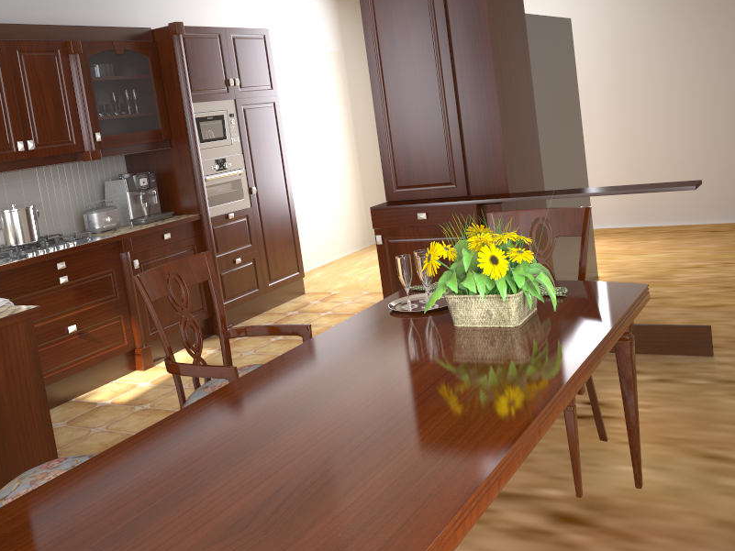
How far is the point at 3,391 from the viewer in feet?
8.78

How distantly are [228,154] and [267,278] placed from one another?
3.10ft

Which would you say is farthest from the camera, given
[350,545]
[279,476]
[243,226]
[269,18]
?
[269,18]

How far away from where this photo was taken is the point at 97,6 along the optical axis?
525cm

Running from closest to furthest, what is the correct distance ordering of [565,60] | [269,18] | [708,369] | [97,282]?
[708,369], [97,282], [565,60], [269,18]

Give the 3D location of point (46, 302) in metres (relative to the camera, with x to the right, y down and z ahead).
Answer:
(-1.68, 0.14, 4.27)

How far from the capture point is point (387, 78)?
438 cm

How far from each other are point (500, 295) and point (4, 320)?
167 centimetres

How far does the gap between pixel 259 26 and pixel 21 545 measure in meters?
6.04

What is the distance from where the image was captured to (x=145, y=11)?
5611 millimetres

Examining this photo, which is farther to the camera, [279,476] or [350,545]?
[279,476]

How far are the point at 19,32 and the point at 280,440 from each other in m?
3.63

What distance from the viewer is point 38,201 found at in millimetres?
4888

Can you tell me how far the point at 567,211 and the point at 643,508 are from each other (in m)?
0.95

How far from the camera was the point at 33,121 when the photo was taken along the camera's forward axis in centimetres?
433

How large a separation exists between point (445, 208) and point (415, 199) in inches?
12.2

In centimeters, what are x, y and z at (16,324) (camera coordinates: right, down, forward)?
(-116, 16, 271)

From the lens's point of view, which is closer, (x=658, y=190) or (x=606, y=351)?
(x=606, y=351)

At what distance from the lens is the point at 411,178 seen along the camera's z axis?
4.46 m

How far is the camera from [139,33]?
4978 millimetres

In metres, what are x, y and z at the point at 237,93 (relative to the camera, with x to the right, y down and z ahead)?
(-0.91, -1.27, 5.57)

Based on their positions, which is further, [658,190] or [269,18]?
[269,18]

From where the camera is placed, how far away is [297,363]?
192cm
